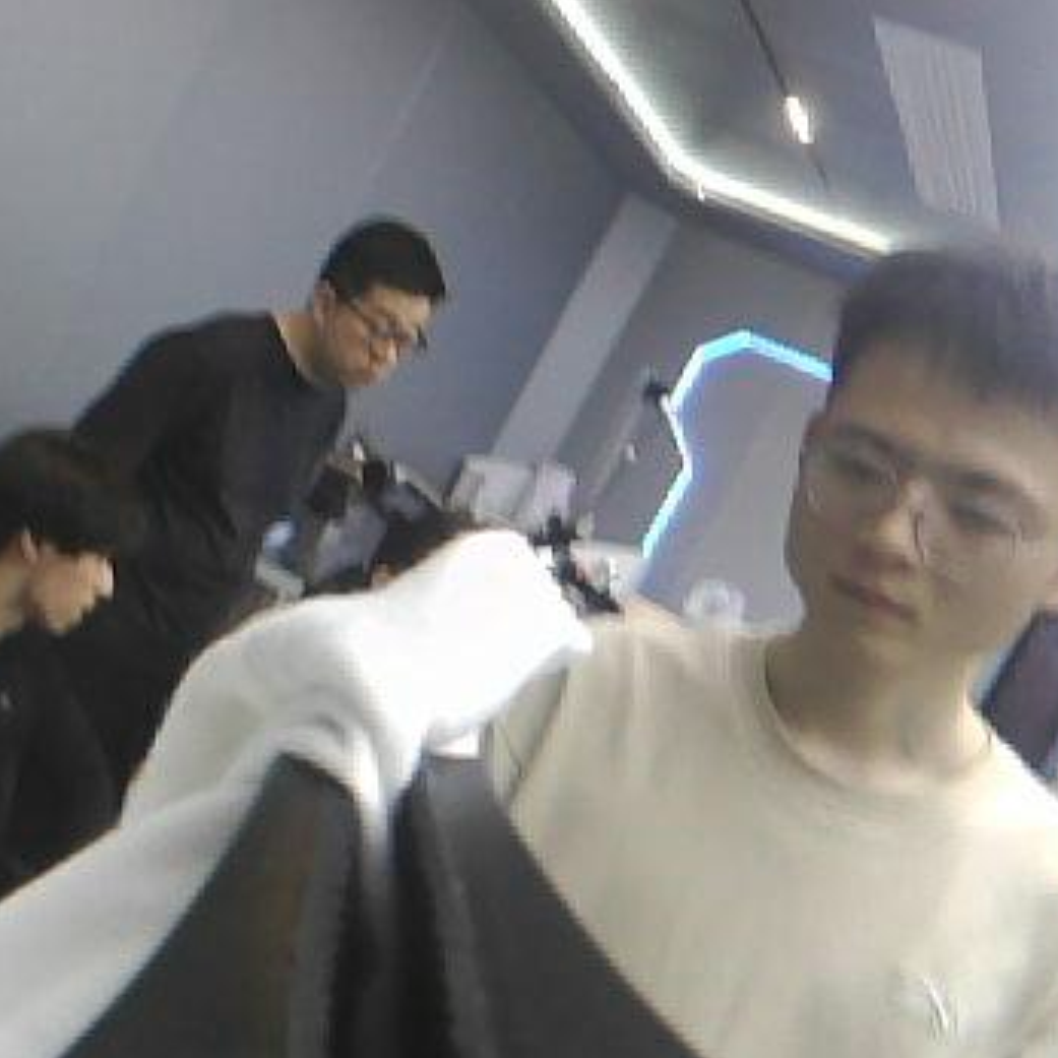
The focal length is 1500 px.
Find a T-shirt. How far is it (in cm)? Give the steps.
Pixel: (224, 434)
Endpoints: (92, 406), (281, 517)
Size in the image = sqrt((281 - 92)^2 + (517 - 406)^2) = 219 px
True size ≈ 33.5 cm
Distance = focal length * true size / size in the image = 1500 * 33.5 / 219 = 229.5 cm
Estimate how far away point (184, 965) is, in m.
0.086
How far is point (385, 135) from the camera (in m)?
4.152
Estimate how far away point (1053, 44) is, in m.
3.217
